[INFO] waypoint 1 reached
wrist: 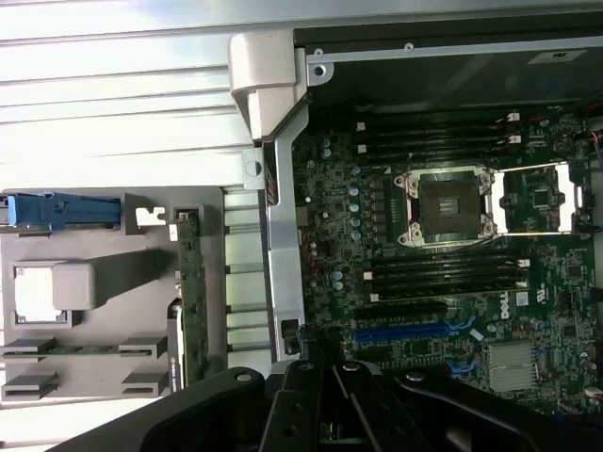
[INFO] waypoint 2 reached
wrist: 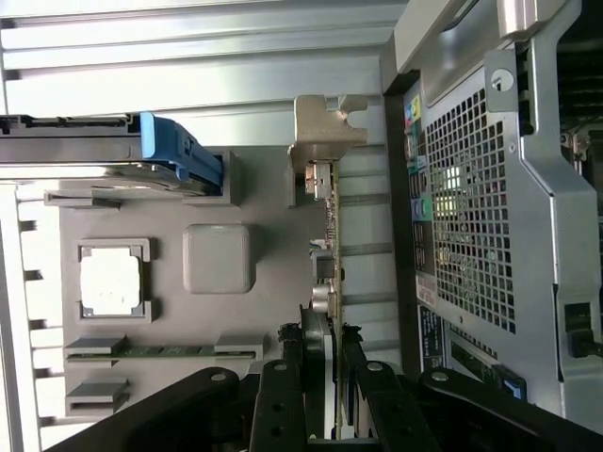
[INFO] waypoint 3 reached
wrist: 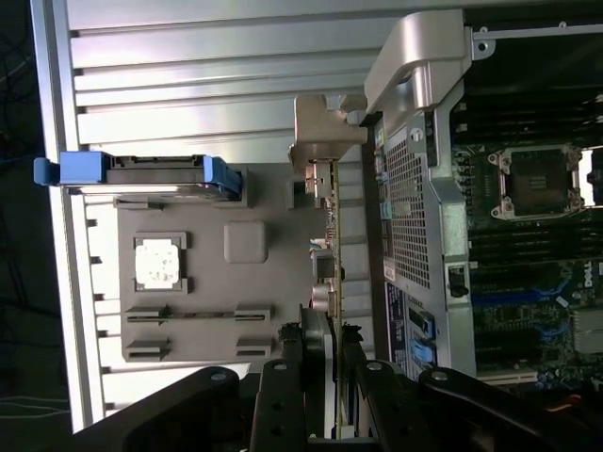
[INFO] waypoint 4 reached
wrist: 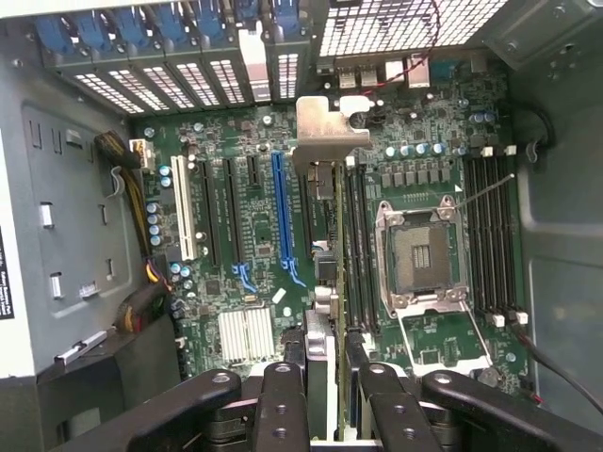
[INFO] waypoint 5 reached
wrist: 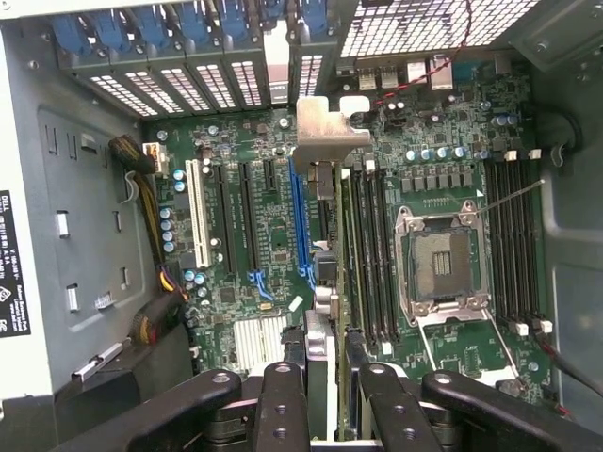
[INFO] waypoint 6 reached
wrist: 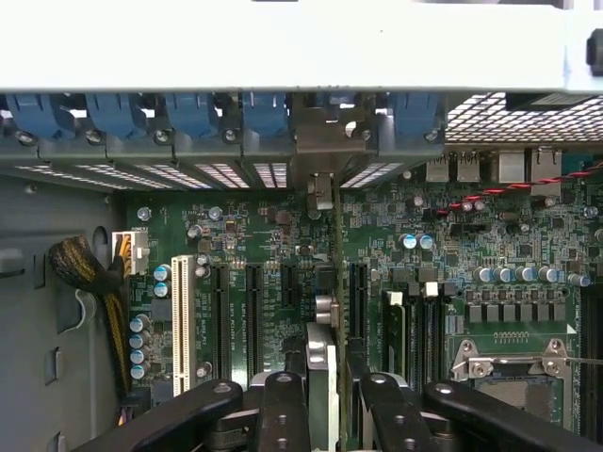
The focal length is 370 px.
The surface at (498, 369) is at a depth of 22.3 cm.
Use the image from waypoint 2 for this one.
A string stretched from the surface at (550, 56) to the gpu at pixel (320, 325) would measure 13.9 cm.
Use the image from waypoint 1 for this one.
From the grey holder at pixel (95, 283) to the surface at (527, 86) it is 34.9 cm.
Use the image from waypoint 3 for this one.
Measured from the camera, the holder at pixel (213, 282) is 38.9 cm away.
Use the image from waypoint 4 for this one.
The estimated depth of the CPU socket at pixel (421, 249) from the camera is 32.1 cm.
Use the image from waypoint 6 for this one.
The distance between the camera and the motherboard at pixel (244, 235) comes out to 22.0 cm.
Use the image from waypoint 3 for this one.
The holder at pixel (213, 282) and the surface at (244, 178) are 11.8 cm apart.
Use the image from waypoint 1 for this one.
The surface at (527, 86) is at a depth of 29.5 cm.
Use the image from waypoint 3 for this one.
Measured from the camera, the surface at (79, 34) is 39.1 cm away.
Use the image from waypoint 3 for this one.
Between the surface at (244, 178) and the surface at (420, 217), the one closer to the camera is the surface at (420, 217).
